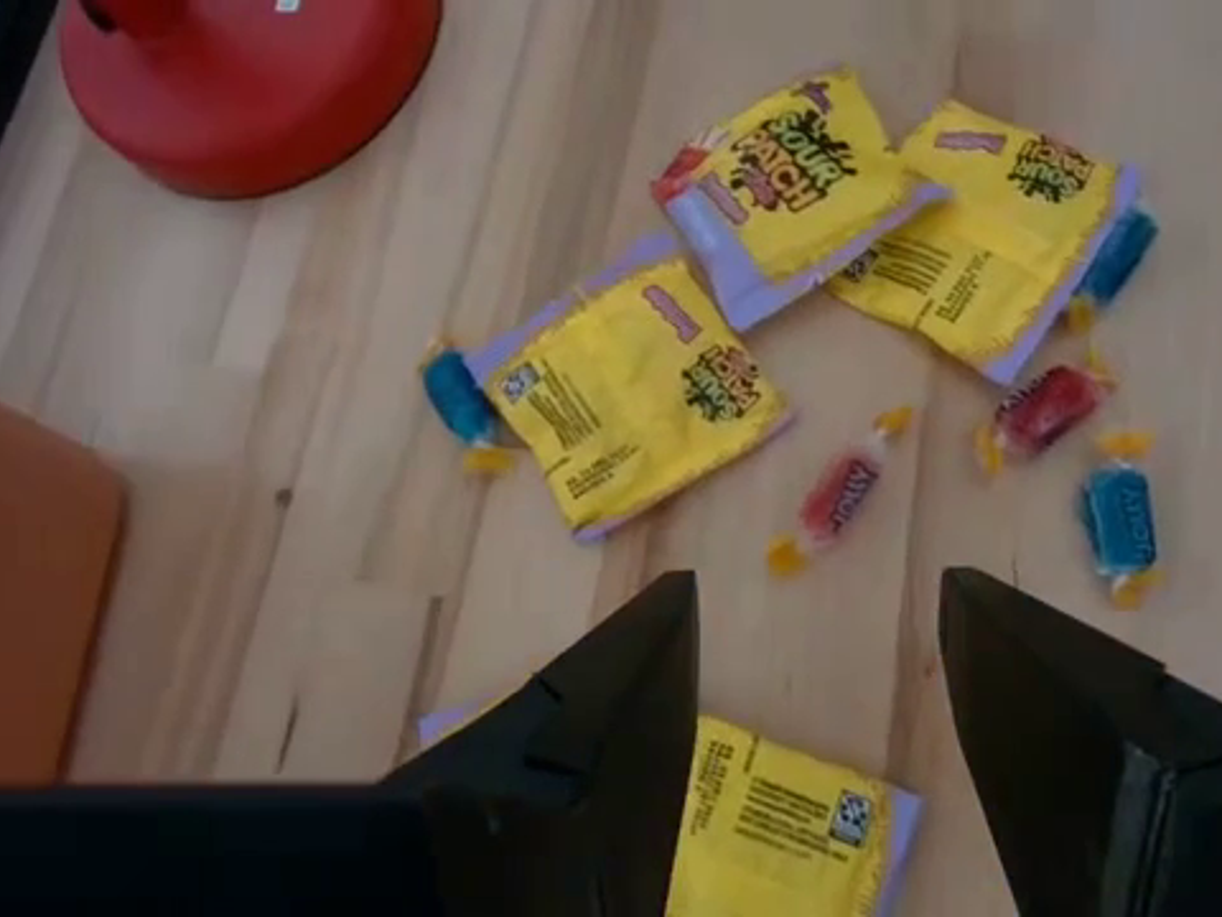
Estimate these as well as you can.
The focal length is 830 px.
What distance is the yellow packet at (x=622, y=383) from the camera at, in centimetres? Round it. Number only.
26
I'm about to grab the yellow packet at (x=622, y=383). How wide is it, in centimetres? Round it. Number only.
7
